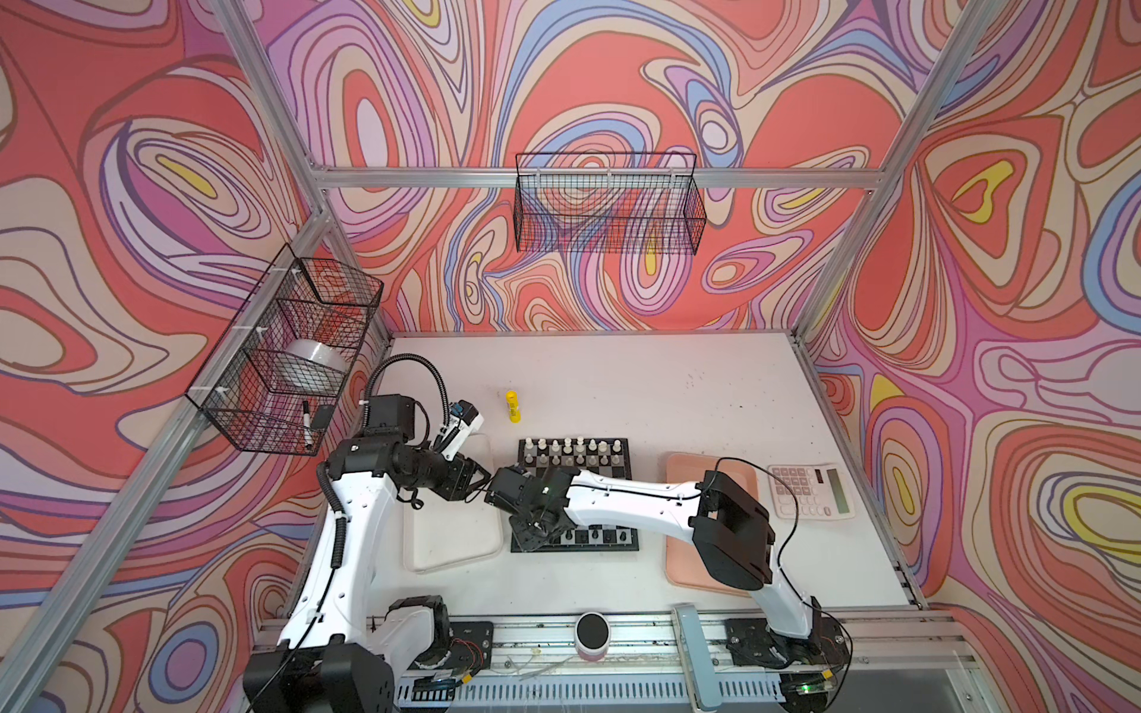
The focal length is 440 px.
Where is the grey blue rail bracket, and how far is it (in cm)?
(694, 659), 69.0 cm
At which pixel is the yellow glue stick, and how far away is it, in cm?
(511, 396), 98.5 cm
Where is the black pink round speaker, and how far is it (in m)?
(592, 631), 0.718 m
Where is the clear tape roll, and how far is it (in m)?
(327, 355), 0.746 m
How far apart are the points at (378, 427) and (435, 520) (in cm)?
37.5
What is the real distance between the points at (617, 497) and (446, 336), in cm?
87.3
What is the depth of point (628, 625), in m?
0.79
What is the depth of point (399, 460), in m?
0.54
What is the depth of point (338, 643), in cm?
38.6
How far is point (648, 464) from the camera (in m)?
0.97
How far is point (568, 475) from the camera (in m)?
0.62
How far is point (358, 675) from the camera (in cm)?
37.5
